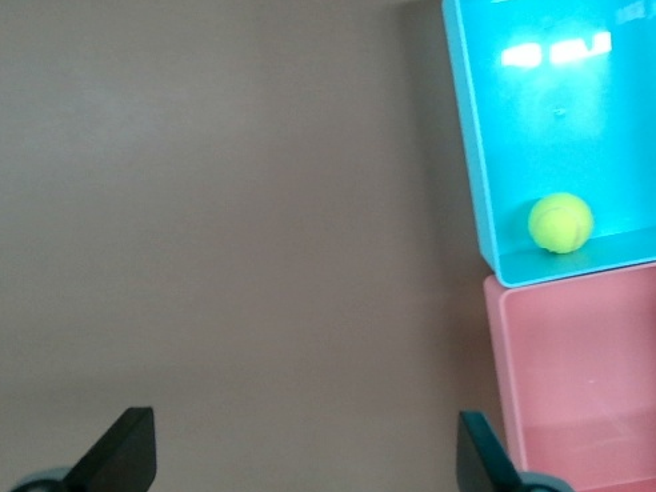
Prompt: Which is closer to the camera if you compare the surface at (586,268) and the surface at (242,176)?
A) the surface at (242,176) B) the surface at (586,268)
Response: B

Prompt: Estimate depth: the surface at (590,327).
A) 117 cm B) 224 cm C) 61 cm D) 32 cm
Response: C

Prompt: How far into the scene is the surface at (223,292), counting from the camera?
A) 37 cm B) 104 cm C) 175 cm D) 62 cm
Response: D

